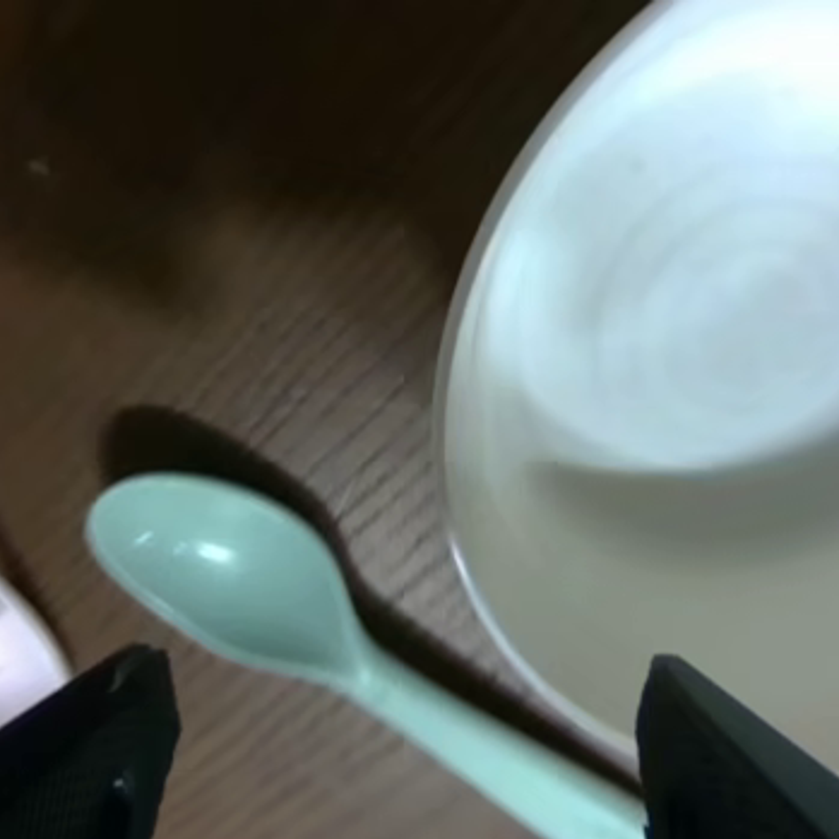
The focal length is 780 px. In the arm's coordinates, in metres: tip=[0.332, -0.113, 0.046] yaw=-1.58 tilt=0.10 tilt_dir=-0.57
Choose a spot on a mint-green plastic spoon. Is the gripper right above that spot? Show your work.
Mint-green plastic spoon: pixel (239, 578)
Spot straight below the gripper: (381, 505)
Offset right in the image ~ -0.027 m
Offset up in the image ~ -0.010 m
Image right, in the arm's axes = (cos(yaw), sin(yaw)) = (cos(-1.58), sin(-1.58)) = (-0.009, -1.000)
Image up, in the arm's axes = (-sin(yaw), cos(yaw)) = (1.000, -0.009)
Move = offset right * image right + offset up * image up = -0.027 * (-0.009, -1.000) + (-0.010) * (1.000, -0.009) = (-0.010, 0.027) m
Goal = tip + move = (0.332, -0.113) + (-0.010, 0.027) = (0.322, -0.086) m
Distance to move = sqrt((-0.010)**2 + 0.027**2) = 0.029 m
Lined up (within 0.02 m)? 0.029 >= 0.02, so no
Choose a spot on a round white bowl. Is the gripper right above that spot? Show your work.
Round white bowl: pixel (765, 361)
Spot straight below the gripper: (381, 505)
Offset right in the image ~ 0.069 m
Offset up in the image ~ 0.030 m
Image right, in the arm's axes = (cos(yaw), sin(yaw)) = (cos(-1.58), sin(-1.58)) = (-0.009, -1.000)
Image up, in the arm's axes = (-sin(yaw), cos(yaw)) = (1.000, -0.009)
Move = offset right * image right + offset up * image up = 0.069 * (-0.009, -1.000) + 0.030 * (1.000, -0.009) = (0.029, -0.069) m
Goal = tip + move = (0.332, -0.113) + (0.029, -0.069) = (0.361, -0.182) m
Distance to move = sqrt(0.029**2 + (-0.069)**2) = 0.075 m
Lined up (within 0.02 m)? 0.075 >= 0.02, so no
